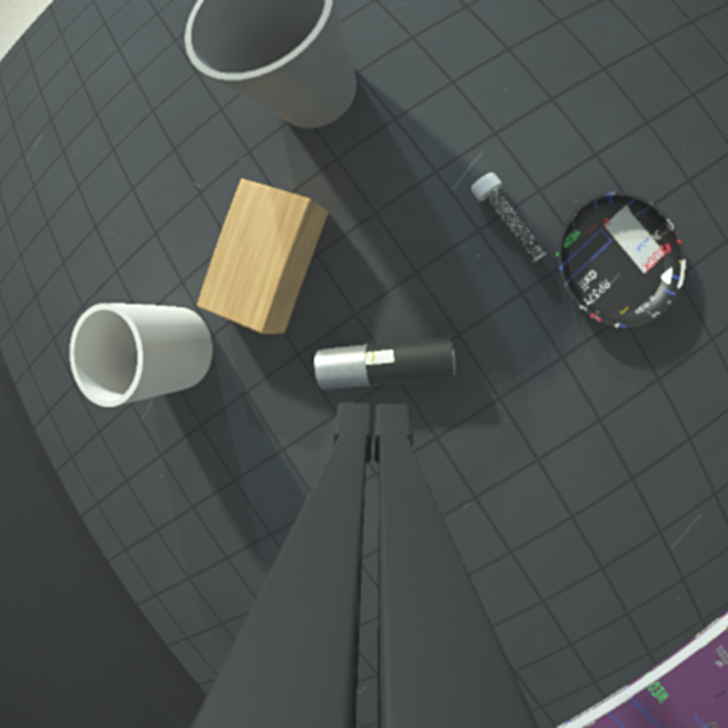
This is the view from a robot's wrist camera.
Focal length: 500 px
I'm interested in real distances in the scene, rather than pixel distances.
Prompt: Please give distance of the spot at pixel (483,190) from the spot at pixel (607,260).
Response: approximately 7.4 cm

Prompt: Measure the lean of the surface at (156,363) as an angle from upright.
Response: approximately 0 deg

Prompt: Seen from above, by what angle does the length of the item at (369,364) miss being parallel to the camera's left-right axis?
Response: approximately 6 deg

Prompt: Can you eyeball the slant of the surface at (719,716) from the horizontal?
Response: approximately 0 deg

